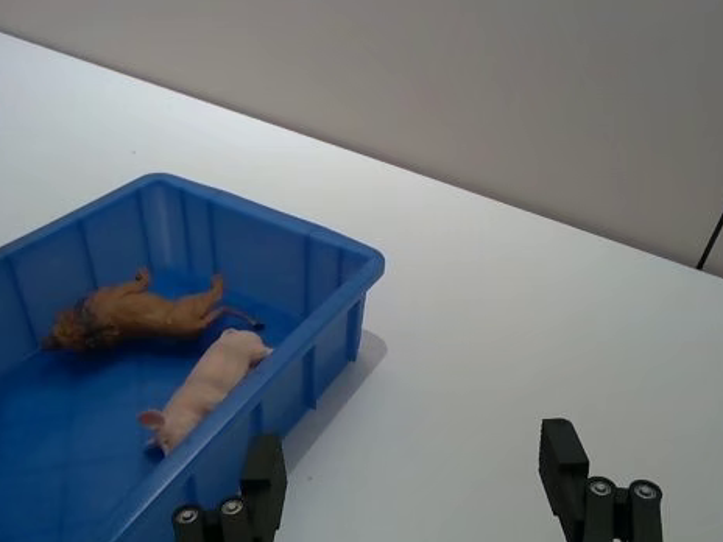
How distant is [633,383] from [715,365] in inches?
2.84

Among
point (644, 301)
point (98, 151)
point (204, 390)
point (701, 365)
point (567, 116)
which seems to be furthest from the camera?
point (98, 151)

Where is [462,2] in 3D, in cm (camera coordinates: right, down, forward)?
(8.6, -22.8, 52.0)

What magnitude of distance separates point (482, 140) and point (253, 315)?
0.932ft

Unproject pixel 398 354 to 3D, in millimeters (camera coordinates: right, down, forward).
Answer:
(24, 54, 398)

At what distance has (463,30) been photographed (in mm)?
530

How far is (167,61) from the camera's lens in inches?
28.19

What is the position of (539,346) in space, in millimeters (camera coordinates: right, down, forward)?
(123, 52, 416)

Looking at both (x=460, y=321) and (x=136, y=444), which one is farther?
(x=460, y=321)

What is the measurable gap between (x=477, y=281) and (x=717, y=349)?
180 millimetres

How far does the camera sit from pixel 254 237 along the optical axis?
1.305 ft

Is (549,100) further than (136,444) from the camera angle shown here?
Yes

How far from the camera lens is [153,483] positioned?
0.750ft

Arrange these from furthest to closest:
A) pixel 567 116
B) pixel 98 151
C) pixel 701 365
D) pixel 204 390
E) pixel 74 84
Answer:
pixel 74 84
pixel 98 151
pixel 567 116
pixel 701 365
pixel 204 390

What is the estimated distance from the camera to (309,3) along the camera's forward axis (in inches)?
23.33

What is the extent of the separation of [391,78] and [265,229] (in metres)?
0.266

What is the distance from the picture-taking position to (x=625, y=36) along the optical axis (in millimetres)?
468

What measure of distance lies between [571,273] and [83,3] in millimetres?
638

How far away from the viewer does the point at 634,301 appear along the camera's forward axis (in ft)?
1.532

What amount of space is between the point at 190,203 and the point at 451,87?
0.274 m

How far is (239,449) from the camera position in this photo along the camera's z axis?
0.939 ft

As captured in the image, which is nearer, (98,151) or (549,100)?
(549,100)

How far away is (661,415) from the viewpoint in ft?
1.216
